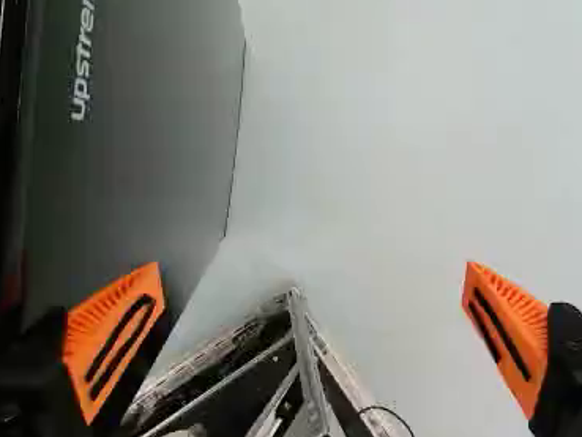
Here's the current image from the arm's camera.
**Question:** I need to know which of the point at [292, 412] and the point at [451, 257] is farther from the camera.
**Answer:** The point at [451, 257].

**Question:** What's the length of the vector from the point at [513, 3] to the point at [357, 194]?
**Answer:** 616 mm.

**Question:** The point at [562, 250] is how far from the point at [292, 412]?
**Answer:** 879 mm.

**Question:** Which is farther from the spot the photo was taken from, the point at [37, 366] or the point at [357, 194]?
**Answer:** The point at [357, 194].

